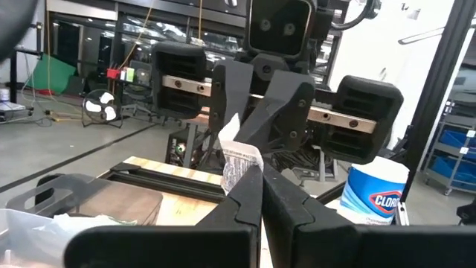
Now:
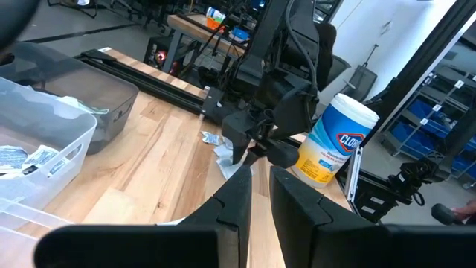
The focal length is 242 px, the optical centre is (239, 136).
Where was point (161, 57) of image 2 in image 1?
[181, 149]
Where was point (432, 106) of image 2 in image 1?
[465, 133]
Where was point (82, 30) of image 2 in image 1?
[111, 141]
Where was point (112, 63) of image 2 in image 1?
[137, 171]
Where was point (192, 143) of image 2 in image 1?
hidden
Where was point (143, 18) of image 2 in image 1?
[161, 117]
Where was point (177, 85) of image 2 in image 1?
[198, 178]
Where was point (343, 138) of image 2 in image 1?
[379, 200]
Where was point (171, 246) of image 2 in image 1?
on the gripper
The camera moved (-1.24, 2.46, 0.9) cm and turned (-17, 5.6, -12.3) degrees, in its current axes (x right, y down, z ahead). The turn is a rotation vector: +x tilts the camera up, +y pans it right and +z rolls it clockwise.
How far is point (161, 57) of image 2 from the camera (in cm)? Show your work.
In image 1: (181, 149)
Lens distortion: small
With the camera's turn undone = (181, 149) rotated by (17, -5.6, 12.3) degrees = (159, 59)
Shift in x = 159 − 161 = -2 px, too small to triangulate
Depth by eye ≈ 225.9 cm
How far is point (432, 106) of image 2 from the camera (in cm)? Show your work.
In image 1: (465, 133)
Lens distortion: small
With the camera's turn undone = (465, 133) rotated by (17, -5.6, 12.3) degrees = (431, 107)
Shift in x = 431 − 432 = -1 px, too small to triangulate
Depth by eye ≈ 384.8 cm
